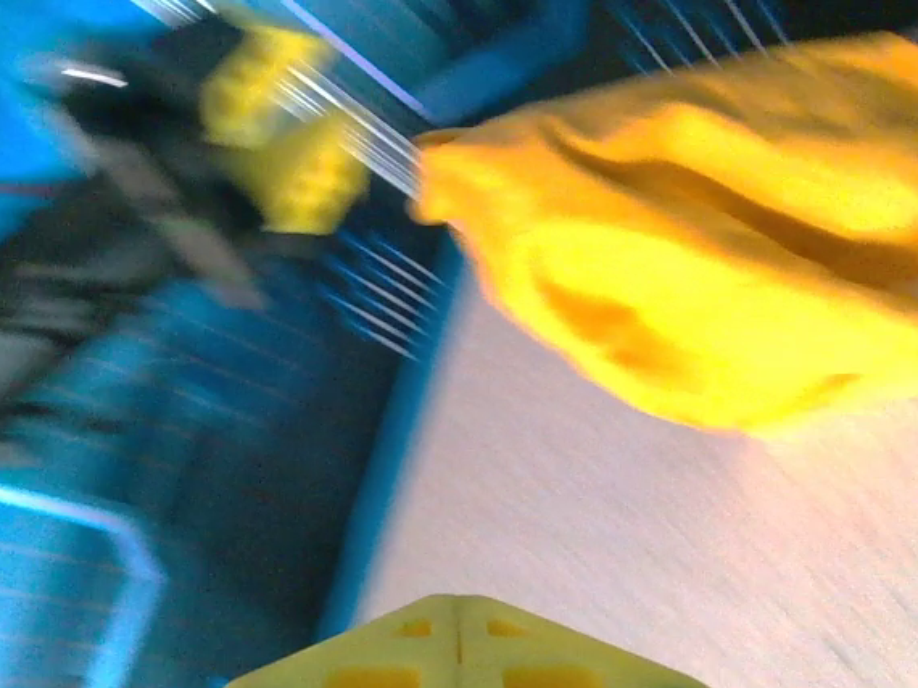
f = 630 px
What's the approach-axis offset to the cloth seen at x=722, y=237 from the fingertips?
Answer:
24.8 centimetres
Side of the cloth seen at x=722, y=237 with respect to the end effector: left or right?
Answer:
Right
